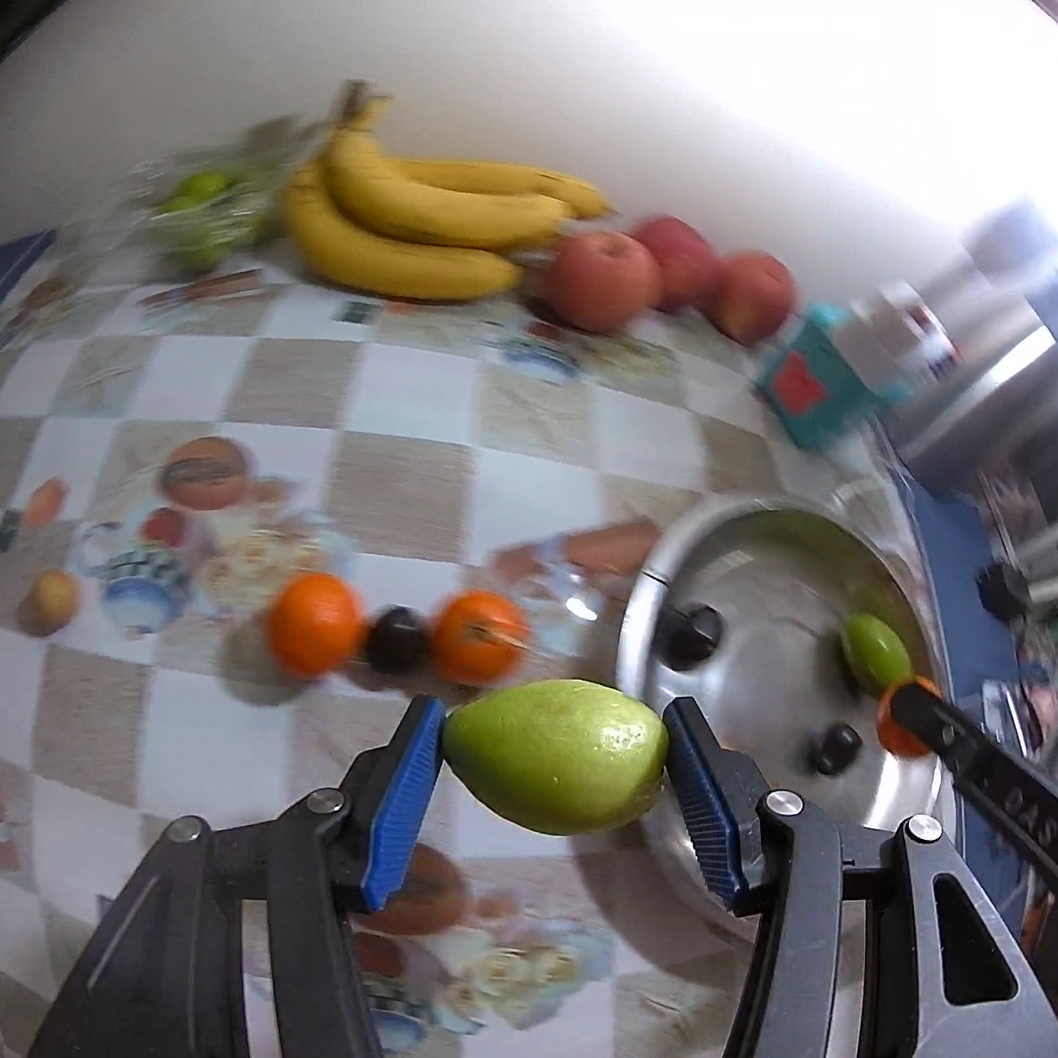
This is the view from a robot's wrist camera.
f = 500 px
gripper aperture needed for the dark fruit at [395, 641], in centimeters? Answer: It's about 2.5 centimeters across.
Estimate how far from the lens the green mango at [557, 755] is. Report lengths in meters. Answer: Its depth is about 0.101 meters.
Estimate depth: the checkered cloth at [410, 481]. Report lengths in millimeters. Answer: Looks like 227 millimeters.
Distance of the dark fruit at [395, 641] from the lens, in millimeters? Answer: Close to 180 millimeters.
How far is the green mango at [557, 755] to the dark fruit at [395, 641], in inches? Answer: ~3.9 inches
